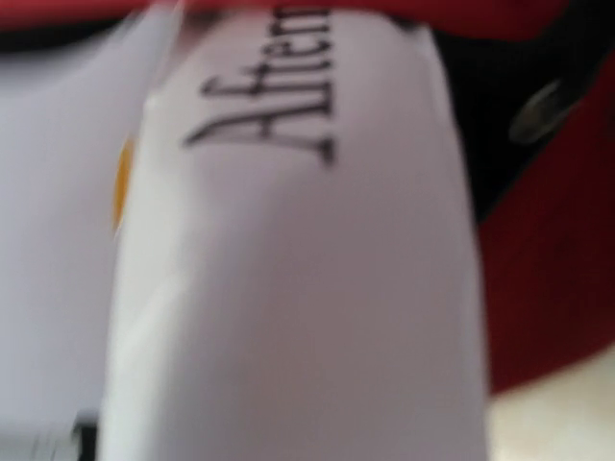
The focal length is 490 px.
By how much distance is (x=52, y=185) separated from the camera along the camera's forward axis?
79.9cm

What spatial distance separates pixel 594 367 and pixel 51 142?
0.87 m

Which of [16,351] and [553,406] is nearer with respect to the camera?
[553,406]

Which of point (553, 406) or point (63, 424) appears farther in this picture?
point (63, 424)

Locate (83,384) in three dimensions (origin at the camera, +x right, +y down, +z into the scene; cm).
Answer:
(-38.6, 27.0, 79.7)

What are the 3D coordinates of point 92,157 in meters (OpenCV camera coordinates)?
(-0.379, -0.131, 0.840)

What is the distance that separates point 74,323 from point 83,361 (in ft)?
0.23

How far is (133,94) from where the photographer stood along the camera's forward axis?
2.902 feet

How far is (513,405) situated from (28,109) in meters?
0.87

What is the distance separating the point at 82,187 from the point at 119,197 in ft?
1.36

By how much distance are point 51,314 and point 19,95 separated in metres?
0.39

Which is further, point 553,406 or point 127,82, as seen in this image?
point 127,82

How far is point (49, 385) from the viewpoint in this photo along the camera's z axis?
0.77 m

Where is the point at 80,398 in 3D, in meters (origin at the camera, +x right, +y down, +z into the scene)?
(-0.391, 0.294, 0.792)

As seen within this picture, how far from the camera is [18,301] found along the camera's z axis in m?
0.75

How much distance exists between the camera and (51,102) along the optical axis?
2.641ft

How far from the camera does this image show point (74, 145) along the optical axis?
0.82 m

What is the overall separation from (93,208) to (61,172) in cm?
8.6

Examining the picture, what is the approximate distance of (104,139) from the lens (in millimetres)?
852

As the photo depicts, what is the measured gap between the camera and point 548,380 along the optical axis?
7.34 inches

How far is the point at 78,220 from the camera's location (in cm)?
81.9
